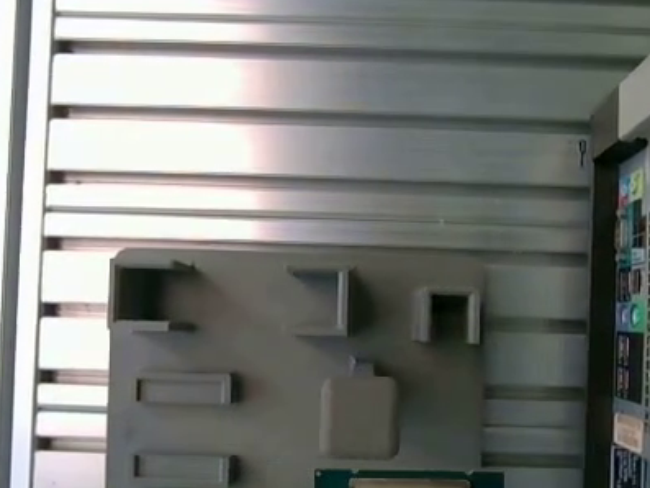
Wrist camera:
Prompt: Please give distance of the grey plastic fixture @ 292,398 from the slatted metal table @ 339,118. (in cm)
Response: Around 16.9cm, point to point.

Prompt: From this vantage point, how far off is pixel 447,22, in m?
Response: The camera is 0.400m from pixel 447,22.

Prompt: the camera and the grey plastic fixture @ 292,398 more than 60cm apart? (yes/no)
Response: no

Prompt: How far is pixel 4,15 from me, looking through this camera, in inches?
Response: Estimated at 16.5in.

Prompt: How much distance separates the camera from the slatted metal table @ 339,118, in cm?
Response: The slatted metal table @ 339,118 sits about 39.9cm away.

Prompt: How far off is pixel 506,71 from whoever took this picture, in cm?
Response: Estimated at 39.4cm.

